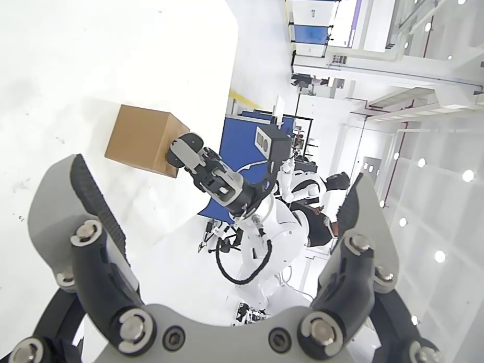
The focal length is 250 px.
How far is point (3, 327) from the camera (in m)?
0.248
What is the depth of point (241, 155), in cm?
137.5
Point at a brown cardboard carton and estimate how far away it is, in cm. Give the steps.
Pixel: (141, 136)
Edges: (139, 168), (155, 110)
Size in pixels = √((155 − 139)² + (168 − 110)²) = 60 px
True size ≈ 8.3 cm
Depth = focal length × true size / size in pixels = 250 × 8.3 / 60 = 34.6 cm
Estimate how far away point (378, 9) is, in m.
5.814
